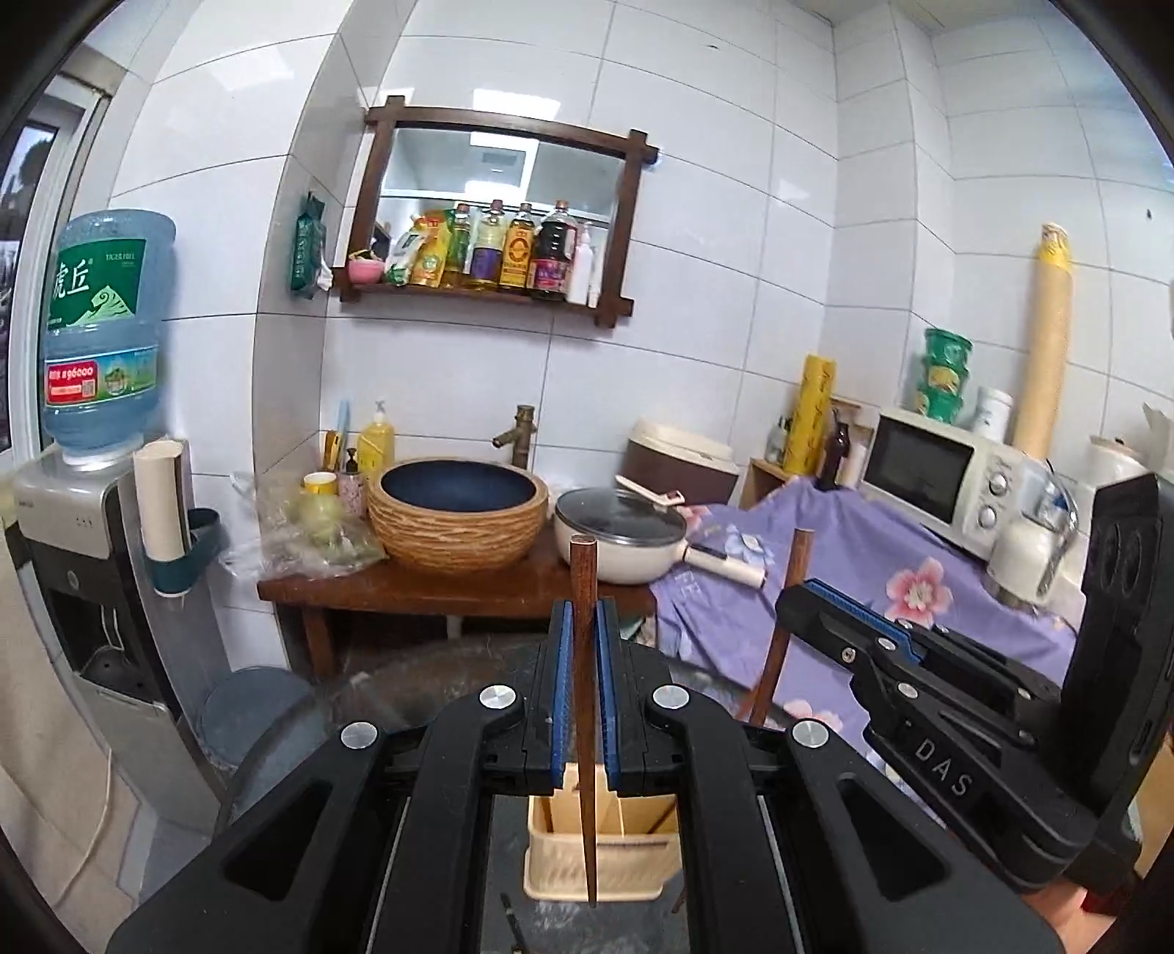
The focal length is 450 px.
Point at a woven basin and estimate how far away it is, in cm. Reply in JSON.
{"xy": [442, 514], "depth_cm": 75.3}
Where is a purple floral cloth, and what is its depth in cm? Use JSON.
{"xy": [874, 555], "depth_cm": 87.7}
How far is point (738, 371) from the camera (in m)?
1.271
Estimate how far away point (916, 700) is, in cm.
8.2
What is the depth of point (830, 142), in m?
1.048
